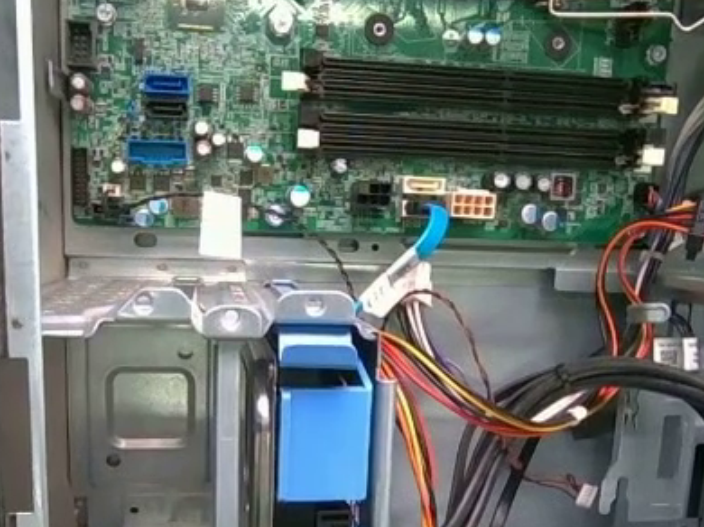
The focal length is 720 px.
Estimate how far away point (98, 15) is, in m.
0.271
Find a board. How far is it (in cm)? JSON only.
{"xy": [199, 0], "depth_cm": 27.8}
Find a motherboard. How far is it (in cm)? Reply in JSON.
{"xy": [351, 73], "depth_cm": 28.5}
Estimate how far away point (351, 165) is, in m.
0.294
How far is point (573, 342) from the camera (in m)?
0.337
